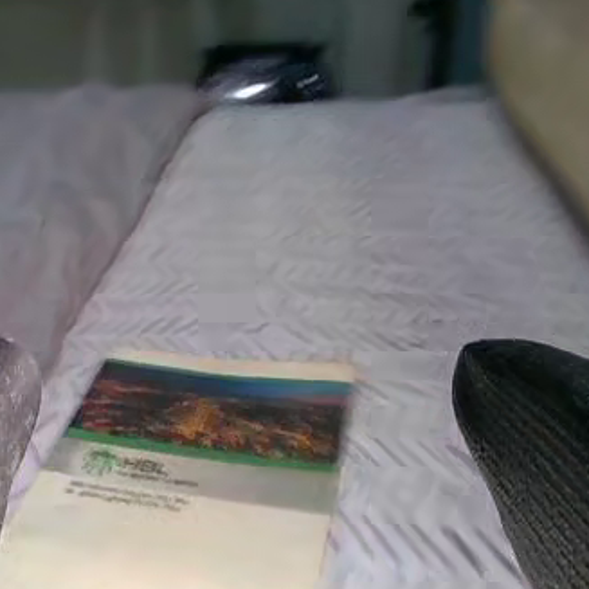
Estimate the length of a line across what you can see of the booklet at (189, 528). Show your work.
Physical span: about 19.9 cm
Edges: (22, 504), (323, 549)
Apparent span = sqrt((323 - 22)^2 + (549 - 504)^2) = 304 px
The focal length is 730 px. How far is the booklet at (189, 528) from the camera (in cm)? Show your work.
Depth = focal length * physical span / apparent span = 730 * 19.9 / 304 = 47.8 cm
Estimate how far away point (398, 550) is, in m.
0.431
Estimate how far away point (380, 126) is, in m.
1.006
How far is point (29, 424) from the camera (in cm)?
10.4
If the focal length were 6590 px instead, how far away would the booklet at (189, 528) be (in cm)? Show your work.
Depth = focal length * physical span / apparent span = 6590 * 19.9 / 304 = 431.4 cm
